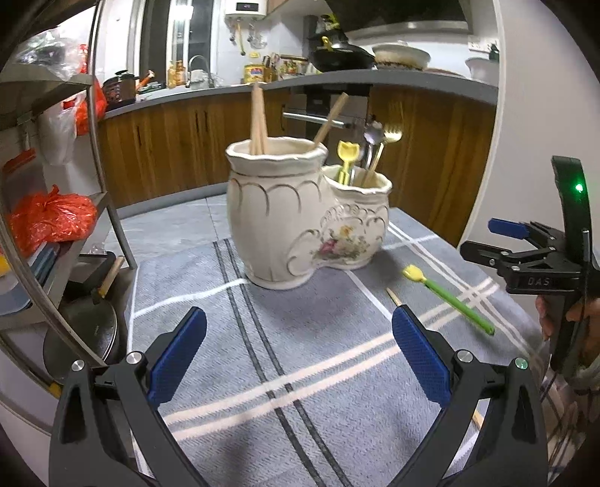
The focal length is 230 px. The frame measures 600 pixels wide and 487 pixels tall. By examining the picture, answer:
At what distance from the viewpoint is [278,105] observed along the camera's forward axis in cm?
112.3

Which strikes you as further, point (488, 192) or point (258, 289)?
point (488, 192)

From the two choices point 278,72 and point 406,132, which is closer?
point 406,132

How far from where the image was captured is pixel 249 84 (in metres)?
1.232

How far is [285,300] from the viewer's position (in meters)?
0.220

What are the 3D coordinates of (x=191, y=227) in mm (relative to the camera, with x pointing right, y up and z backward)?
(-633, 112, -1274)

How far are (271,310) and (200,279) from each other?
0.087 metres

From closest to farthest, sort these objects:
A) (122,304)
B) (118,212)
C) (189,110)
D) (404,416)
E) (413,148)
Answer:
(404,416) < (413,148) < (122,304) < (189,110) < (118,212)

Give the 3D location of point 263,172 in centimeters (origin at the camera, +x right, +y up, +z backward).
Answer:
(-2.4, 5.3, -16.0)

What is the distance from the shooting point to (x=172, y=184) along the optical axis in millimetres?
1401

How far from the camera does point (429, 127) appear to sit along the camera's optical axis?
1.410 feet

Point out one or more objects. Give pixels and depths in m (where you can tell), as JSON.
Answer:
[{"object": "cream double ceramic utensil holder", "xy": [300, 217], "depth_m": 0.178}, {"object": "metal shelf rack", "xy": [75, 254]}, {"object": "grey striped cloth", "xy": [300, 374], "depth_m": 0.157}, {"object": "loose chopstick", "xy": [394, 295], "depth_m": 0.224}, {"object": "metal spoon", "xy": [369, 149], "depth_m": 0.254}]

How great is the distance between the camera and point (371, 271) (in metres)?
0.259

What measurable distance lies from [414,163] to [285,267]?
19.36 inches

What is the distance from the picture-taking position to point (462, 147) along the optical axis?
370 millimetres

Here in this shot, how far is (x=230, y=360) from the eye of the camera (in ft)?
0.535

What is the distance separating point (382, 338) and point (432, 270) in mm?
132

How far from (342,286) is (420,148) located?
0.452 metres
